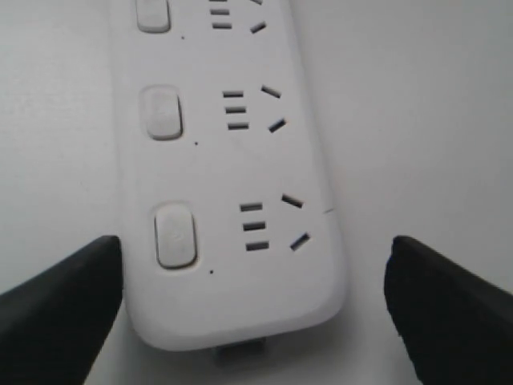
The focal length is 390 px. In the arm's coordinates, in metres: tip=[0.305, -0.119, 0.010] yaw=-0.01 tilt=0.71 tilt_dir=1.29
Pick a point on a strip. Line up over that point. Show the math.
Strip: at (233, 160)
Where the gripper would land: (260, 279)
Offset right in the image ≈ -0.009 m
Offset up in the image ≈ 0.038 m
Image right, in the arm's axes = (cos(yaw), sin(yaw)) = (cos(-0.01), sin(-0.01)) = (1.000, -0.010)
Image up, in the arm's axes = (-sin(yaw), cos(yaw)) = (0.010, 1.000)
Move = offset right * image right + offset up * image up = -0.009 * (1.000, -0.010) + 0.038 * (0.010, 1.000) = (-0.009, 0.038) m
Target = tip + move = (0.305, -0.119) + (-0.009, 0.038) = (0.296, -0.081) m
Length of the move = sqrt((-0.009)^2 + 0.038^2) = 0.039 m
Lined up before moving (within 0.02 m)? 0.039 >= 0.02, so no
